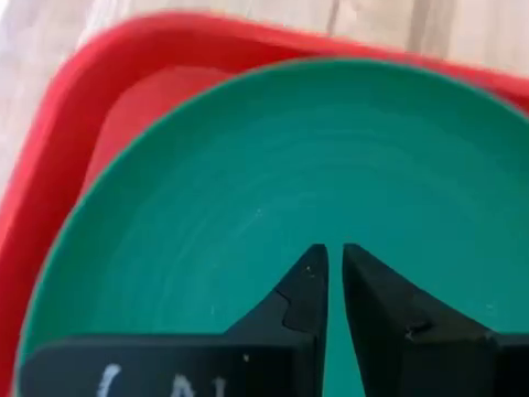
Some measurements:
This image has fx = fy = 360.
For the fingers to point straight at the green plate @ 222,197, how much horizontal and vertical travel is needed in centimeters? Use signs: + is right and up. -4.6, 0.2
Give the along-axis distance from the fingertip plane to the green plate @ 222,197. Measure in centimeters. 5.5
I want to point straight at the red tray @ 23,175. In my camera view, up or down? up
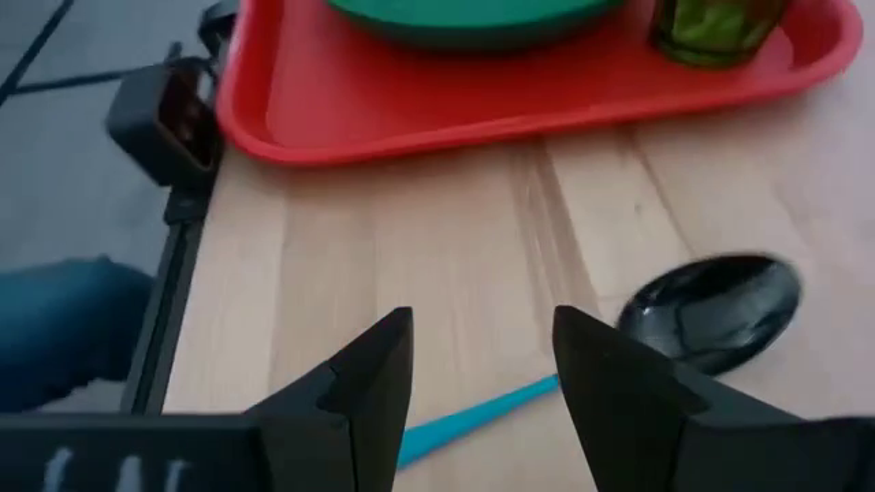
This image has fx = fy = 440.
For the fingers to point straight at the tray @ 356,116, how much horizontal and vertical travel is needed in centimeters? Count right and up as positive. -6.0, 3.7
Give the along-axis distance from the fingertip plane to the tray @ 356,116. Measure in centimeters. 17.7
